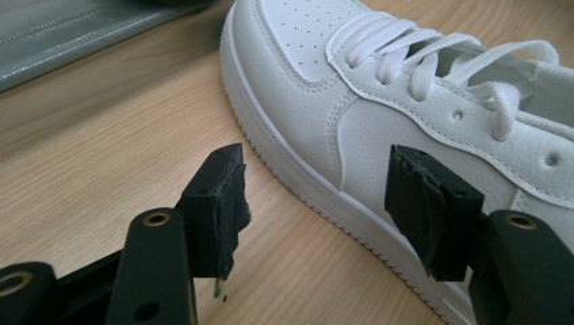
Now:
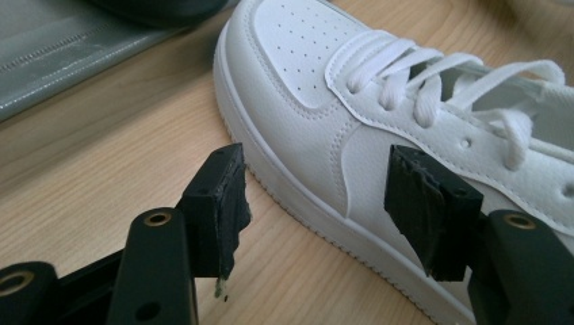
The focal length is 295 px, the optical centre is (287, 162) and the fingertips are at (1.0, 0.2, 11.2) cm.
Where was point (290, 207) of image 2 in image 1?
[287, 180]
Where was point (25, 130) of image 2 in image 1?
[38, 95]
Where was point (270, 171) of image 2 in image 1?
[269, 144]
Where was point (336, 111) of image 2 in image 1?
[335, 85]
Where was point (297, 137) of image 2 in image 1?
[296, 109]
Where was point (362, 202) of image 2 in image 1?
[356, 173]
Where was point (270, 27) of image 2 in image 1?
[275, 5]
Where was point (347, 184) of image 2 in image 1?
[342, 156]
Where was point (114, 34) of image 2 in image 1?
[126, 9]
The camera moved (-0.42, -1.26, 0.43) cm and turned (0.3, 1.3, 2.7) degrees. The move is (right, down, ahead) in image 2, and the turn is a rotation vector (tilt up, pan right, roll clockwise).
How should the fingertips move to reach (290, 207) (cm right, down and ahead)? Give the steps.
Match in image 1: (287, 180)
Lens distortion: small
Without the rotation = (287, 180) rotated by (-0.3, -1.3, -2.7) degrees = (281, 182)
Parallax in y = 182 - 207 = -25 px
Pixels from centre = 182 - 162 = 20 px
Depth = (focal length × move down - pixels from centre × move ahead) / parallax = (295 × (-1.26) - 20 × 0.43) / (-25) = (-371.7 - 8.6) / (-25) = -380.3 / (-25) = 15.2 cm
Right of the camera = (x - centre x) × depth / focal length = (290 - 287) × 15.2 / 295 = 0.2 cm
Down from the camera = (y - centre y) × depth / focal length = (207 - 162) × 15.2 / 295 = 2.3 cm
From the fingertips = (right, down, depth) - fingertips = (0.2, 2.3, 15.2) - (1.0, 0.2, 11.2) = (-0.8, 2.1, 4.0) cm
Would the fingertips close on that exact spot? no
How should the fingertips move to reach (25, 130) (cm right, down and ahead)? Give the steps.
Match in image 1: (38, 95)
Lens distortion: small
Without the rotation = (38, 95) rotated by (-0.3, -1.3, -2.7) degrees = (24, 107)
Parallax in y = 107 - 130 = -23 px
Pixels from centre = 107 - 162 = -55 px
Depth = (focal length × move down - pixels from centre × move ahead) / parallax = (295 × (-1.26) - (-55) × 0.43) / (-23) = (-371.7 - (-23.65)) / (-23) = -348.05 / (-23) = 15.1 cm
Right of the camera ≈ -13.6 cm
Down from the camera ≈ -1.7 cm
From the fingertips = (right, down, depth) - fingertips = (-13.6, -1.7, 15.1) - (1.0, 0.2, 11.2) = (-14.6, -1.9, 3.9) cm
Would the fingertips close on that exact spot? no
